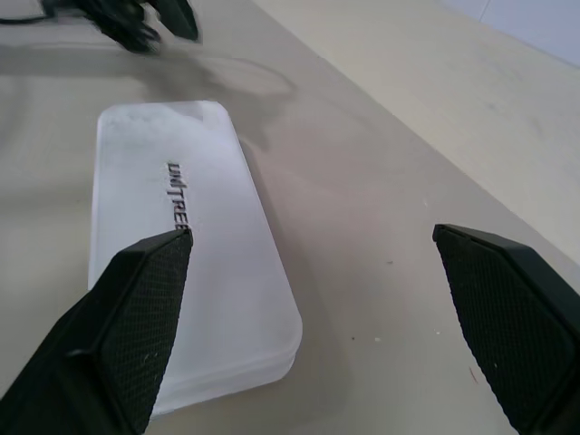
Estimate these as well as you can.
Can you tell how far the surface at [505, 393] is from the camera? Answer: Approximately 71 mm.
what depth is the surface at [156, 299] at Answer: Estimated at 74 mm.
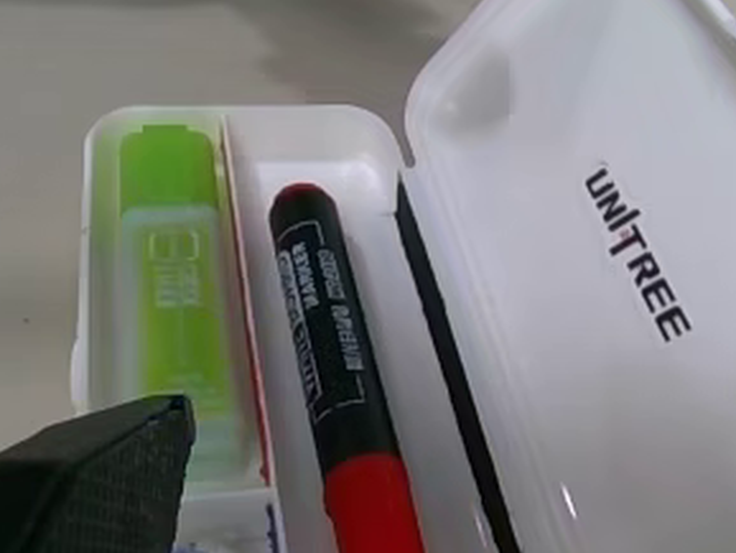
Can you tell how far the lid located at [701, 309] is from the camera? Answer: Approximately 186 mm.
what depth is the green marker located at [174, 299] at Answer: Estimated at 247 mm.
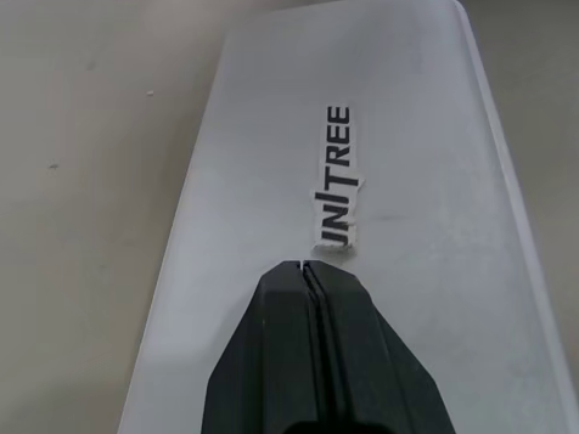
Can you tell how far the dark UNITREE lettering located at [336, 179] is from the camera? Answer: Approximately 116 mm.
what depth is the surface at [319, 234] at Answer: Estimated at 109 mm.
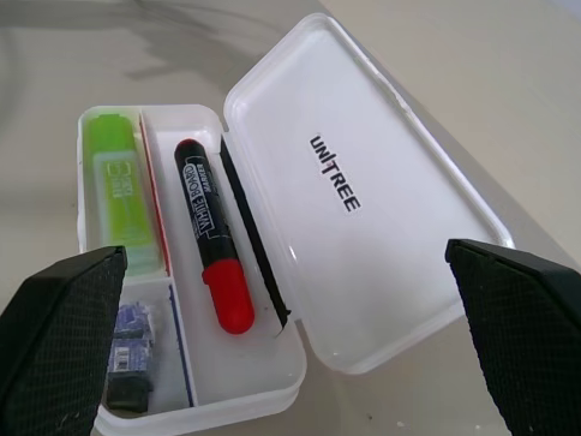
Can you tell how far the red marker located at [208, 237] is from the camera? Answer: Approximately 235 mm.
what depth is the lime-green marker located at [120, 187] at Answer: Estimated at 237 mm.
